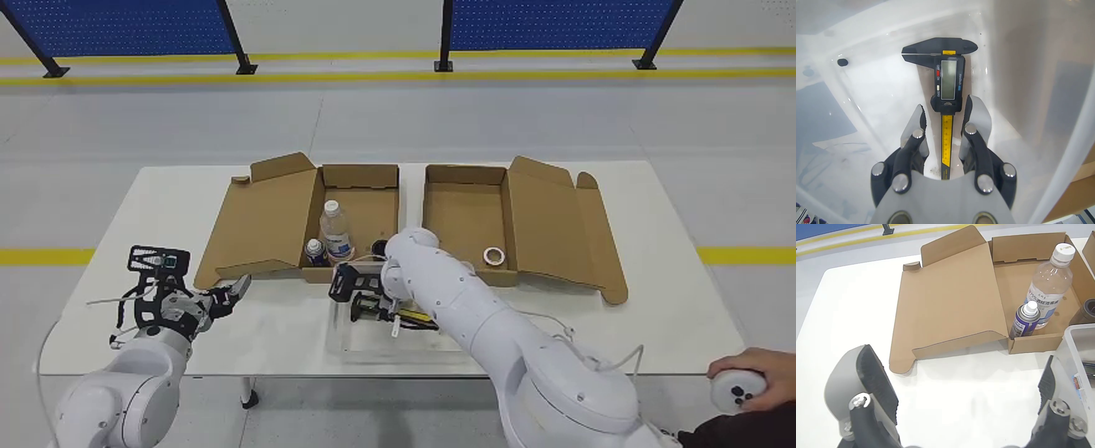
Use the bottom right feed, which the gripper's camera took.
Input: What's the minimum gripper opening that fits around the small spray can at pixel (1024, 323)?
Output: 4 cm
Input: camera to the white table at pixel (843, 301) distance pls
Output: 51 cm
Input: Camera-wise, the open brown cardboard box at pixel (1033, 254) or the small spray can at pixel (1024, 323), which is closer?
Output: The small spray can
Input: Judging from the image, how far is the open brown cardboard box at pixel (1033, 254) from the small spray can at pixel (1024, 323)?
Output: 30 cm
